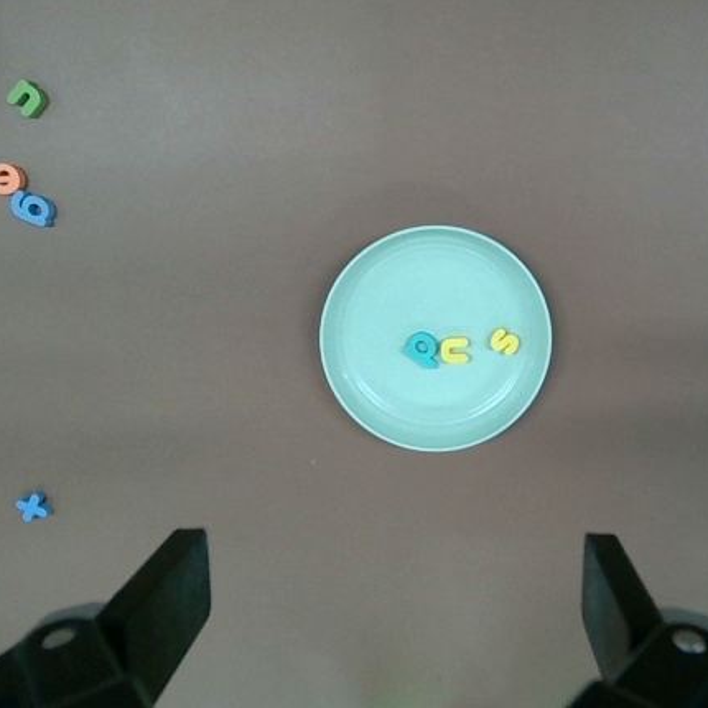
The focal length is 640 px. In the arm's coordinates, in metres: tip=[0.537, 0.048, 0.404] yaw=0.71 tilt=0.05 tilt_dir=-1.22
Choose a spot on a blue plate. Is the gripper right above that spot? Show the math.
Blue plate: pixel (433, 330)
Spot straight below the gripper: (434, 309)
Error right in the image ≈ -0.001 m
Error up in the image ≈ -0.019 m
Image right, in the arm's axes = (cos(yaw), sin(yaw)) = (cos(0.71), sin(0.71)) = (0.758, 0.652)
Image up, in the arm's axes = (-sin(yaw), cos(yaw)) = (-0.652, 0.758)
Move = error right × image right + error up × image up = -0.001 × (0.758, 0.652) + (-0.019) × (-0.652, 0.758) = (0.012, -0.015) m
New position = tip + move = (0.537, 0.048) + (0.012, -0.015) = (0.549, 0.033) m
Distance to move = √(0.012² + (-0.015)²) = 0.019 m
Lined up (within 0.02 m)? 0.019 < 0.02, so yes
